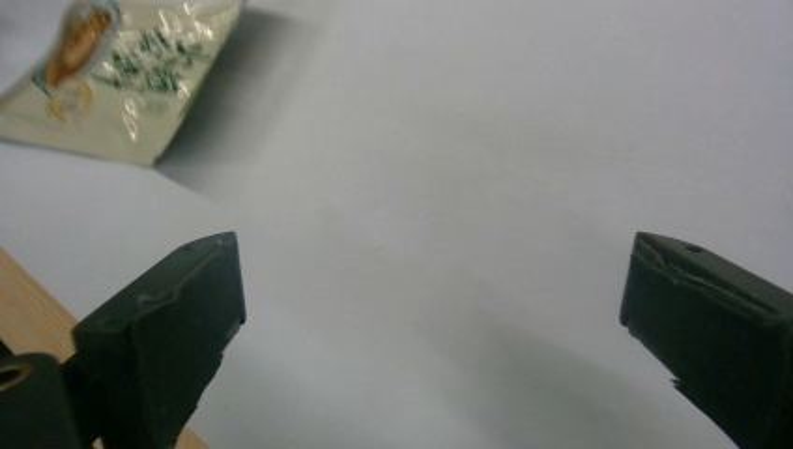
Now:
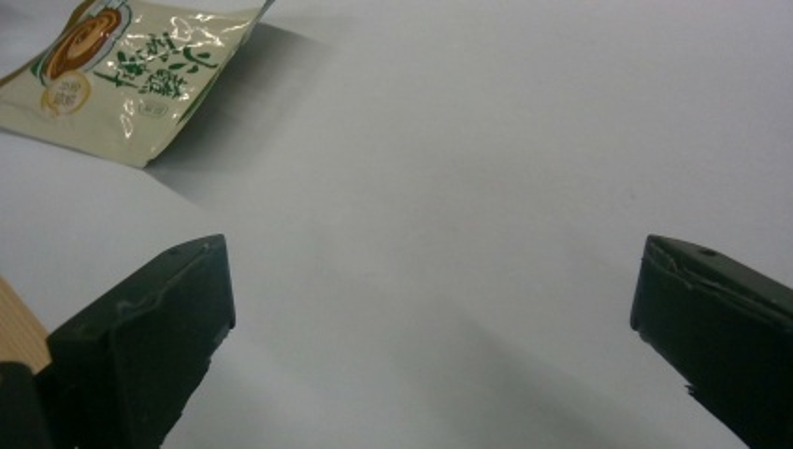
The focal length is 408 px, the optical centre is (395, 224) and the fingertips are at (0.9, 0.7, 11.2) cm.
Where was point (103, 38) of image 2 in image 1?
[95, 38]
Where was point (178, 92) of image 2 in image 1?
[175, 87]
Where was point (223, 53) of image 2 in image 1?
[214, 42]
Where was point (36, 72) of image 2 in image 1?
[37, 80]
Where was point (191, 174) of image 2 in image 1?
[197, 167]
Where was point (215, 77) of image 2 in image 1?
[209, 69]
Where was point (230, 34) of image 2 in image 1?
[219, 21]
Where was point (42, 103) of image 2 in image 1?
[48, 112]
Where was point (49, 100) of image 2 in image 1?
[54, 108]
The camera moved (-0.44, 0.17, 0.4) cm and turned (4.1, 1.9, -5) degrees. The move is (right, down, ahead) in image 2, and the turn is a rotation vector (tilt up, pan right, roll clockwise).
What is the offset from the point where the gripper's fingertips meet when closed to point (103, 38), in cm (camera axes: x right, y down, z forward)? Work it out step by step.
Match in image 1: (95, 38)
Lens distortion: small
Corrected for the turn = (95, 38) rotated by (-4.1, -1.9, 5) degrees = (100, 43)
Disparity in y = 43 − 38 = 5 px, too small to triangulate
Depth by eye ≈ 23.7 cm
Right of the camera ≈ -17.2 cm
Down from the camera ≈ -10.9 cm
From the fingertips = (right, down, depth) − fingertips = (-17.2, -10.9, 23.7) − (0.9, 0.7, 11.2) = (-18.1, -11.6, 12.5) cm
Between the fingers? no
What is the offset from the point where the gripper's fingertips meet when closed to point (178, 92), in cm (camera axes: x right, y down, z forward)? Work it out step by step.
Match in image 1: (175, 87)
Lens distortion: small
Corrected for the turn = (175, 87) rotated by (-4.1, -1.9, 5) degrees = (174, 98)
Disparity in y = 98 − 92 = 6 px, too small to triangulate
Depth by eye ≈ 22.3 cm
Right of the camera ≈ -12.0 cm
Down from the camera ≈ -7.3 cm
From the fingertips = (right, down, depth) − fingertips = (-12.0, -7.3, 22.3) − (0.9, 0.7, 11.2) = (-12.9, -8.0, 11.1) cm
Between the fingers? no
